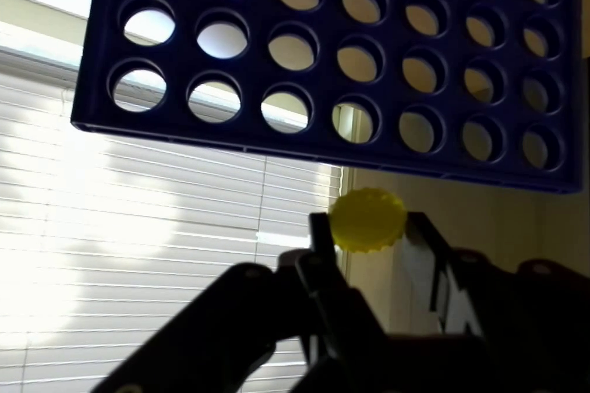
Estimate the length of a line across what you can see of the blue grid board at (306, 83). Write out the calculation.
Actual size ≈ 26.5 cm
Edges: (77, 83), (580, 83)
Apparent size = 580 - 77 = 503 px
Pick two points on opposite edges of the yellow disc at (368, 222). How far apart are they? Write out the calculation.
Actual size ≈ 2.4 cm
Edges: (363, 189), (374, 251)
Apparent size = √((374 - 363)² + (251 - 189)²) = 63 px
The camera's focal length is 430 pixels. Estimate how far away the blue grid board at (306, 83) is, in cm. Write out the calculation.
Depth = focal length · actual size / apparent size = 430 · 26.5 / 503 = 22.7 cm
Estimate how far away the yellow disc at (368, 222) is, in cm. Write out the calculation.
Depth = focal length · actual size / apparent size = 430 · 2.4 / 63 = 16.4 cm
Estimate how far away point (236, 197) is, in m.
0.73
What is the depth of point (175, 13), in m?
0.21
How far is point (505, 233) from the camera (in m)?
1.12
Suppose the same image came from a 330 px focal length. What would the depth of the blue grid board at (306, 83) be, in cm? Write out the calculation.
Depth = focal length · actual size / apparent size = 330 · 26.5 / 503 = 17.4 cm
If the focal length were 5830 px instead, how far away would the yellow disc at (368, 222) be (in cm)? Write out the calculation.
Depth = focal length · actual size / apparent size = 5830 · 2.4 / 63 = 222.1 cm
